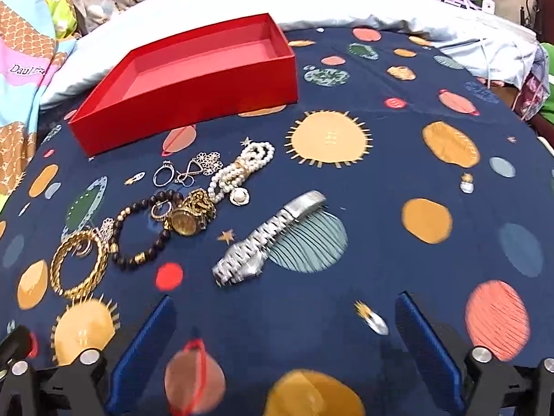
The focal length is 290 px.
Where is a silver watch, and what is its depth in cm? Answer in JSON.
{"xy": [244, 259], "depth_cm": 16.2}
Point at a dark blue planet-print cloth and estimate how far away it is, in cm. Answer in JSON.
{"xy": [490, 236], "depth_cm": 15.7}
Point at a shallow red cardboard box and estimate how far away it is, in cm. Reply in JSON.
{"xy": [144, 99], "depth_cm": 22.8}
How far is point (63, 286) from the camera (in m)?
0.167
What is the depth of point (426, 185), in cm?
18.9
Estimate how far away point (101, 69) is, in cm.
38.1
